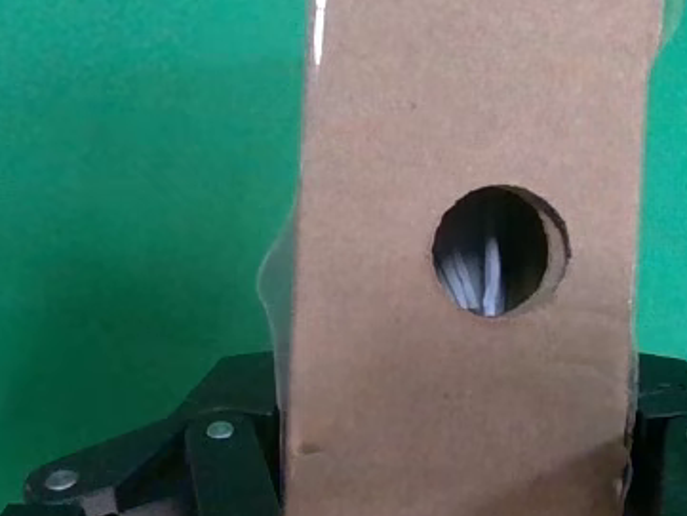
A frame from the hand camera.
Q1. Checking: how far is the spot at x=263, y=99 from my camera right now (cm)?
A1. around 37.1 centimetres

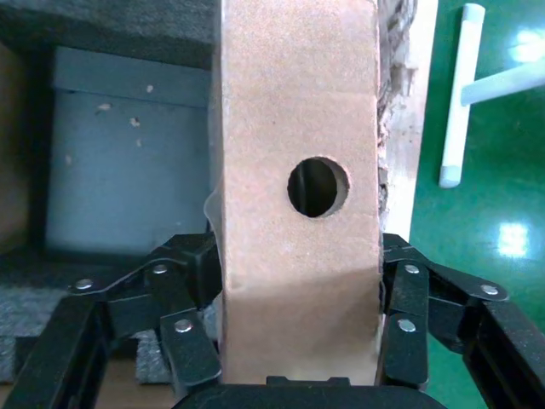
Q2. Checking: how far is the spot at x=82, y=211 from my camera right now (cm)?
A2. around 40.9 centimetres

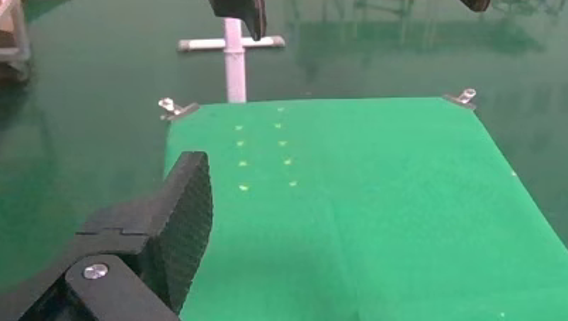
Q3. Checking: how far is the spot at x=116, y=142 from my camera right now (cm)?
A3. around 238.9 centimetres

